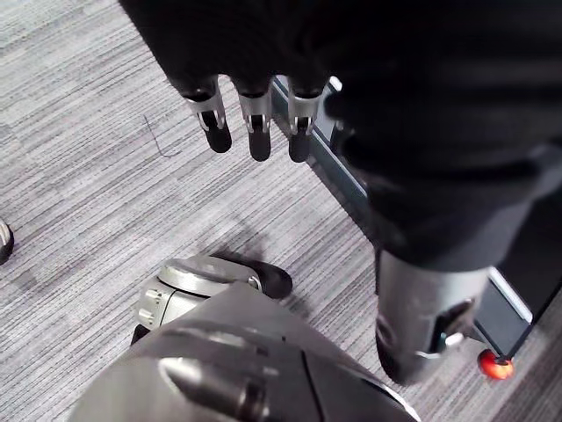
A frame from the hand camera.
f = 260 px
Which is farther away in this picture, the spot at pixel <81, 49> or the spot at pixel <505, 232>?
The spot at pixel <81, 49>.

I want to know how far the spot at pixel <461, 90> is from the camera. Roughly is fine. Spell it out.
Five centimetres.

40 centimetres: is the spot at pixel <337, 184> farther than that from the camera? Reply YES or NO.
YES.

